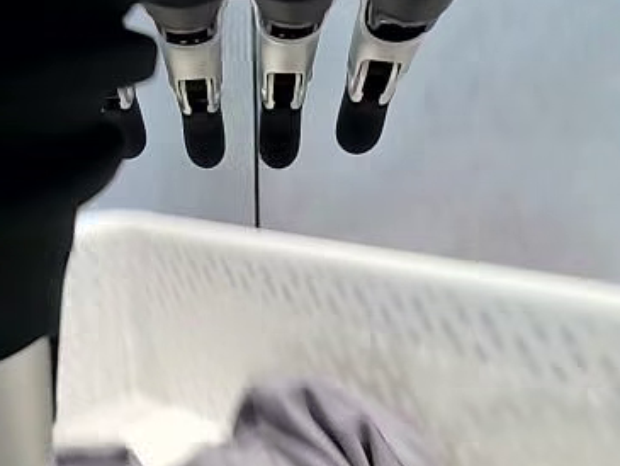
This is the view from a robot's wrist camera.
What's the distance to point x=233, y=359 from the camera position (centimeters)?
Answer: 36.7cm
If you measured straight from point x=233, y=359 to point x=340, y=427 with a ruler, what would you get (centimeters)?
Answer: 12.8cm
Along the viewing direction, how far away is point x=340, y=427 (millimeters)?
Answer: 258mm
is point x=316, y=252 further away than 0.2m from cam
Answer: yep
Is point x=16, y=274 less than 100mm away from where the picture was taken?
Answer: yep
